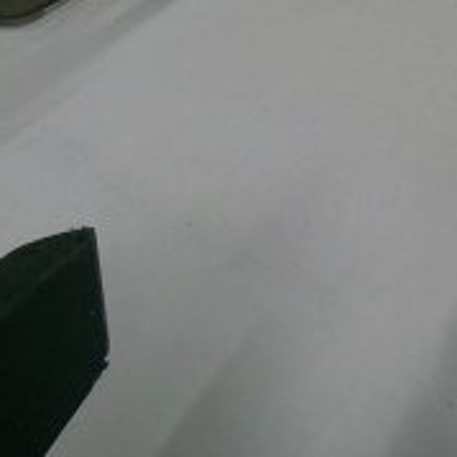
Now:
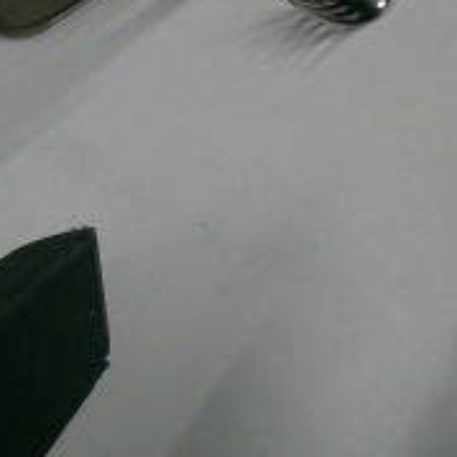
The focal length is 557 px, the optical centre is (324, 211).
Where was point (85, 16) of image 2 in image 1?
[78, 7]
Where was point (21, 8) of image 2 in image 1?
out of view
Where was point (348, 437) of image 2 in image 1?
[326, 447]
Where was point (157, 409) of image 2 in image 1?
[133, 412]
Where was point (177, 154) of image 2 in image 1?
[165, 152]
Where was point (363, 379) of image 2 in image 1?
[344, 387]
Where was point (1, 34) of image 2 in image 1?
out of view
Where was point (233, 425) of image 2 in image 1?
[210, 430]
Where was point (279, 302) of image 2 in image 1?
[262, 307]
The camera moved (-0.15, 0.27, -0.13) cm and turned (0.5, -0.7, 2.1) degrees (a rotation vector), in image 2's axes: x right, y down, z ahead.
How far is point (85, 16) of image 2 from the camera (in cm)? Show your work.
Same point in image 1: (78, 7)
Lens distortion: small
With the camera's turn undone = (78, 7) rotated by (-0.5, 0.7, -2.1) degrees = (80, 23)
Disparity in y = 23 - 16 = 7 px, too small to triangulate
Depth by eye: about 20.7 cm
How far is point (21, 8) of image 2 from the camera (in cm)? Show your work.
Same point in image 1: out of view, so can't triangulate
Depth by eye: about 19.0 cm
